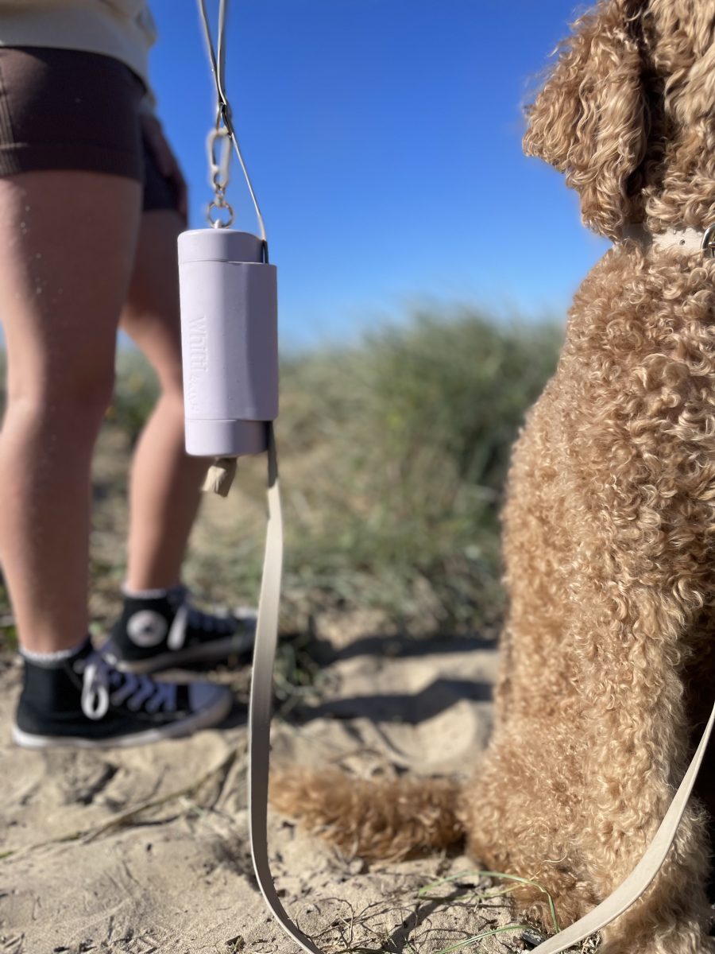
> Tell me the width of the poop bag dispenser at pixel 228,343 in the real world. Measure in centimeters. Answer in a sentence.
The poop bag dispenser at pixel 228,343 has a width of 8.0 cm.
> Quick question, how long is the black high-top sneaker at pixel 108,704, in centimeters? Answer in a sentence.
Tip to tip, the black high-top sneaker at pixel 108,704 measures about 24.4 cm.
> If you measured the poop bag dispenser at pixel 228,343 with a tape, what would you get along its longest side, in centimeters? Answer in a sentence.
End to end, the poop bag dispenser at pixel 228,343 spans about 19.4 cm.
> What's the depth to the white sock at pixel 52,655, in centimeters? Answer in a sentence.
From the viewpoint of this photo, the white sock at pixel 52,655 is 118.5 cm away.
